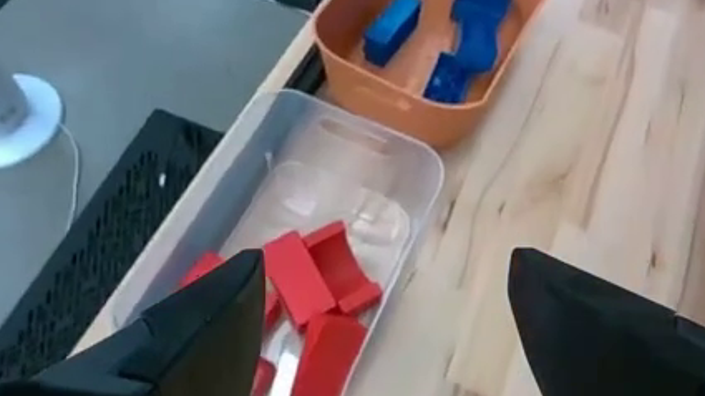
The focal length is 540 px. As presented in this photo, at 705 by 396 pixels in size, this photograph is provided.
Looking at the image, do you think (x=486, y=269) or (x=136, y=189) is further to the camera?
(x=136, y=189)

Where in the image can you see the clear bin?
[357,237]

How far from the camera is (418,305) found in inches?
15.32

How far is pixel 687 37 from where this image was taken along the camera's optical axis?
1.680 feet

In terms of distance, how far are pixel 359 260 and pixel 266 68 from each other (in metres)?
1.190

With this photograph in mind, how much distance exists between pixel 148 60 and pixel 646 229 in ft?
4.616

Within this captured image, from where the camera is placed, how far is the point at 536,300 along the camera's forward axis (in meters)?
0.097

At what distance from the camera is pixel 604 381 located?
77mm

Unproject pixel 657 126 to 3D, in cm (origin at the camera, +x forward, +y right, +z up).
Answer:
(46.6, 26.2, 6.2)

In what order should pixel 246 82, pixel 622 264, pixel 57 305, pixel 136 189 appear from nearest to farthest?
1. pixel 622 264
2. pixel 57 305
3. pixel 136 189
4. pixel 246 82

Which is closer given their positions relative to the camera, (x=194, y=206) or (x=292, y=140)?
(x=194, y=206)

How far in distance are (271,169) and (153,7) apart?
1.388 m

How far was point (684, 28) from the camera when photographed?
51.6 centimetres

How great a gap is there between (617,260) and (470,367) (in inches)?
5.62

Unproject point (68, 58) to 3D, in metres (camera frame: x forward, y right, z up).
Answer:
(1.494, -0.812, 0.399)

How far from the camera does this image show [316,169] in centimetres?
43.5

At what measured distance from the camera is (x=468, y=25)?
0.470 meters

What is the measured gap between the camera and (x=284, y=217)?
41.4 centimetres
